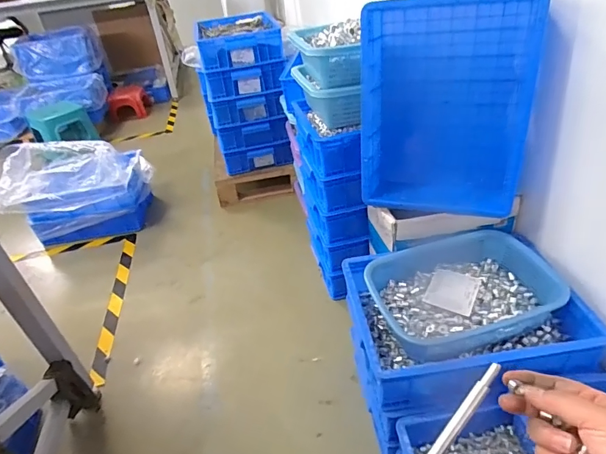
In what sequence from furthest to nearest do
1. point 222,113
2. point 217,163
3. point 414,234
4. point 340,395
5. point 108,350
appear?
point 217,163
point 222,113
point 108,350
point 340,395
point 414,234

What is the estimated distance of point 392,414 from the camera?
729 millimetres

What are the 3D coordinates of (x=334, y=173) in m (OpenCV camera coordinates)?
(0.079, -0.134, 1.040)

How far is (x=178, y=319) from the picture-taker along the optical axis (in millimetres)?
1288

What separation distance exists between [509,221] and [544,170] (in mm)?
138

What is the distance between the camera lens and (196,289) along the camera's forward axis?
4.631ft

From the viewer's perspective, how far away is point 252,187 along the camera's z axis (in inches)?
68.98

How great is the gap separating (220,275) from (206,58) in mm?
759

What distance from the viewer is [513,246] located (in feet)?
2.864

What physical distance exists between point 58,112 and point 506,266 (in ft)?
7.183

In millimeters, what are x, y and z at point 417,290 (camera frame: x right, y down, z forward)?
(238, 132, 867)

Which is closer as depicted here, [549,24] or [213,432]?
[549,24]

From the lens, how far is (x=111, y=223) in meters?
1.665

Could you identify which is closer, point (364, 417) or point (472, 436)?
point (472, 436)

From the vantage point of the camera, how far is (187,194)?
182.6 centimetres

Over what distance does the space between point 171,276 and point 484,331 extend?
3.453 feet

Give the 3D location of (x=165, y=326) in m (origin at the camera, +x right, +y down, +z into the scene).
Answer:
(-0.416, 0.302, 1.263)

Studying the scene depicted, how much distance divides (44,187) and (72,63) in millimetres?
1260

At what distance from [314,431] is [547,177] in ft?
2.442

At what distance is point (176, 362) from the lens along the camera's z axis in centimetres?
114.7

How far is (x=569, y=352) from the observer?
28.72 inches

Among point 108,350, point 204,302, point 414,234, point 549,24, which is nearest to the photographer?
point 549,24

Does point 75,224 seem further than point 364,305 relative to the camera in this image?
Yes
